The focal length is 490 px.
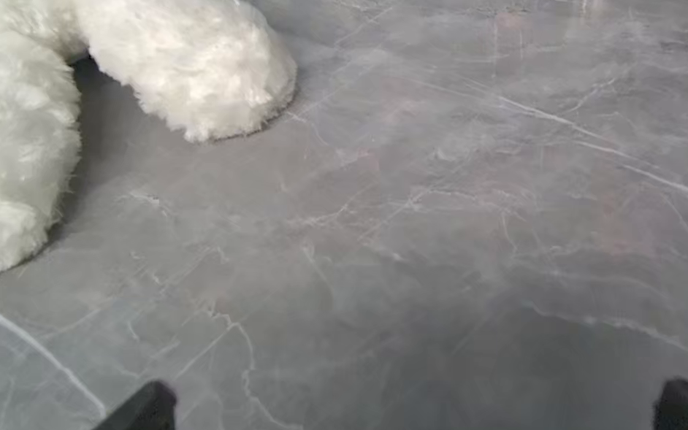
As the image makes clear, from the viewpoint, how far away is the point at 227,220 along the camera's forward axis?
0.749 ft

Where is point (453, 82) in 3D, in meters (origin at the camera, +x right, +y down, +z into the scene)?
(0.060, -0.067, 0.255)

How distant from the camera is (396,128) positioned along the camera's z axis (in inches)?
9.57

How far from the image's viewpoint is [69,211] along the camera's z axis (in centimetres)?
24.4

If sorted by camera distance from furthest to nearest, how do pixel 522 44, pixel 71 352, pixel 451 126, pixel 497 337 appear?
pixel 522 44
pixel 451 126
pixel 71 352
pixel 497 337

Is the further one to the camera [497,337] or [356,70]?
[356,70]

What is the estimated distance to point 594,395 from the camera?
168mm

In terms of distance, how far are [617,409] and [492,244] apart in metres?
0.068

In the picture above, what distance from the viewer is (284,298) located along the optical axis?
0.677 ft

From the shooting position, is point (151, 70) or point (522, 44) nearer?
point (151, 70)

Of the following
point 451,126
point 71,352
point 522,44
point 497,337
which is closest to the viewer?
point 497,337

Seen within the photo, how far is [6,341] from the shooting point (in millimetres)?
217

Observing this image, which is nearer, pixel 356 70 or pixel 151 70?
pixel 151 70

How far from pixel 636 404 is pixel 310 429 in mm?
109

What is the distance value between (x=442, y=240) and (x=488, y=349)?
4.5 cm

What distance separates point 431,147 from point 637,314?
0.352 feet

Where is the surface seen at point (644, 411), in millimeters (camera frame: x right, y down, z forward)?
(100, 59, 163)

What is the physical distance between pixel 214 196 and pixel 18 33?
10.7 centimetres

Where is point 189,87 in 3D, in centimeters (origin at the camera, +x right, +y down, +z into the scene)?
(-6.8, -5.5, 22.2)

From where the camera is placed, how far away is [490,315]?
0.188 metres

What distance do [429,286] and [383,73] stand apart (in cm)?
12.3

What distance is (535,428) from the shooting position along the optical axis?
16.7 cm

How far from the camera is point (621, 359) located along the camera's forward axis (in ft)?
0.565
